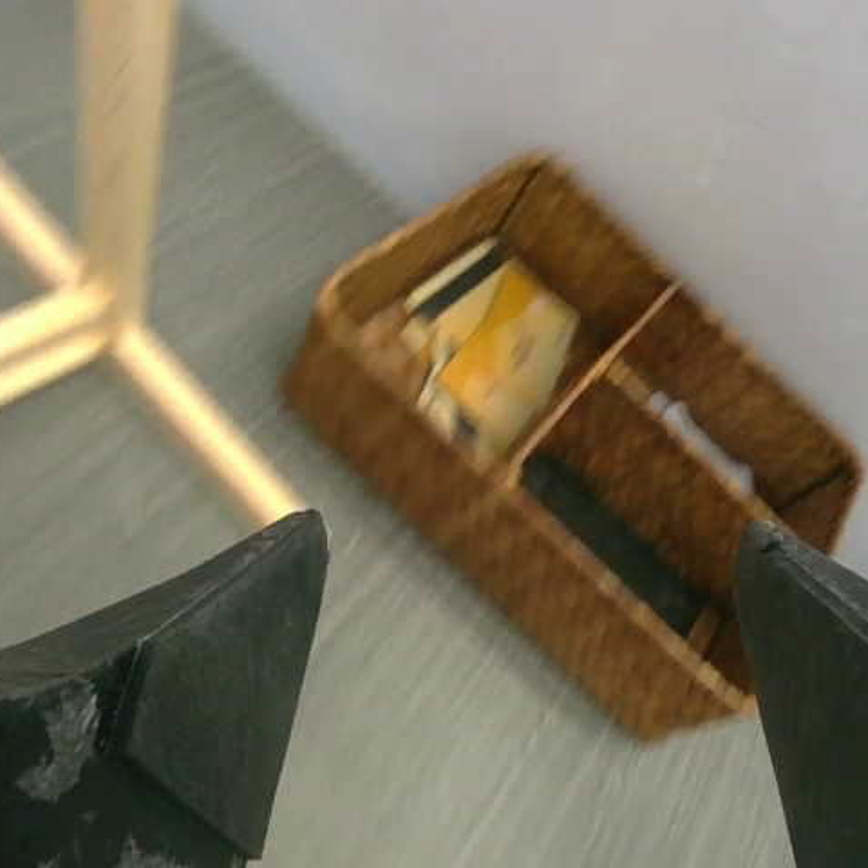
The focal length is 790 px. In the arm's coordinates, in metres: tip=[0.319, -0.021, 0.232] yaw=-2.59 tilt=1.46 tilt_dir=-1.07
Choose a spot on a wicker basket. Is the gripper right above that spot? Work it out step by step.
Wicker basket: at (671, 682)
Going straight down, the gripper lands at: (297, 753)
Offset right in the image ~ 0.141 m
Offset up in the image ~ 0.031 m
Image right, in the arm's axes = (cos(yaw), sin(yaw)) = (cos(-2.59), sin(-2.59)) = (-0.852, -0.524)
Image up, in the arm's axes = (-sin(yaw), cos(yaw)) = (0.524, -0.852)
Move = offset right * image right + offset up * image up = 0.141 * (-0.852, -0.524) + 0.031 * (0.524, -0.852) = (-0.104, -0.100) m
Target = tip + move = (0.319, -0.021) + (-0.104, -0.100) = (0.215, -0.121) m
Length of the move = sqrt((-0.104)**2 + (-0.100)**2) = 0.144 m
Lined up (within 0.02 m)? 0.144 >= 0.02, so no
